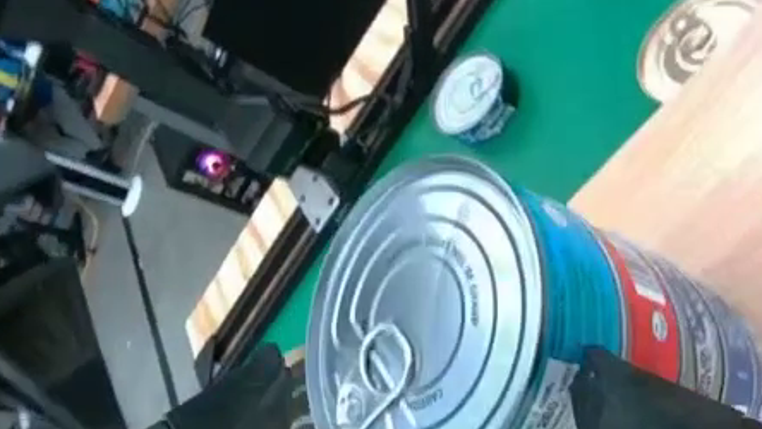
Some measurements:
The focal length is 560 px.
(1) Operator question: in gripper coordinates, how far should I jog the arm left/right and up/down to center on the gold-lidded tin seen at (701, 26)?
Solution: Right 20.7 cm / up 9.0 cm
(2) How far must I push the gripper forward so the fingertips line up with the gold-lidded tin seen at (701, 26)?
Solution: 31.4 cm
